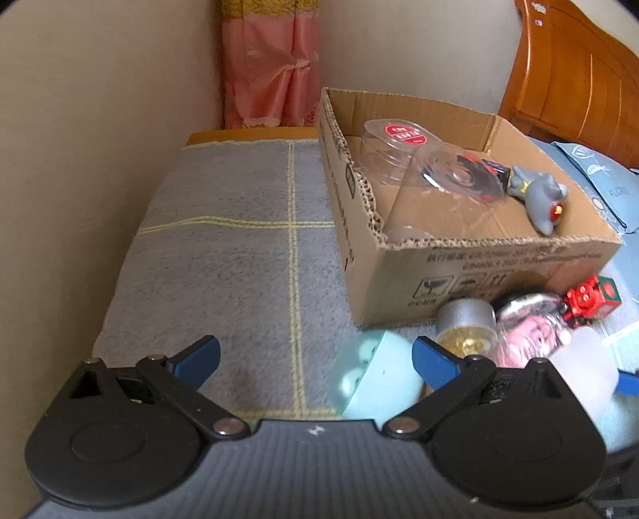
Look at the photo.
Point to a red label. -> [403, 133]
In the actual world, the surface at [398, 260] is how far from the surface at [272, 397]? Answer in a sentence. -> As the crow flies, the surface at [398, 260] to the surface at [272, 397] is 10.0 centimeters.
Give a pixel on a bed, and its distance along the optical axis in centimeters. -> [240, 247], 22.0 centimeters
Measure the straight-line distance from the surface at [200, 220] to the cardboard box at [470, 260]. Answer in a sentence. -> The Euclidean distance from the surface at [200, 220] to the cardboard box at [470, 260] measures 20.5 centimeters.
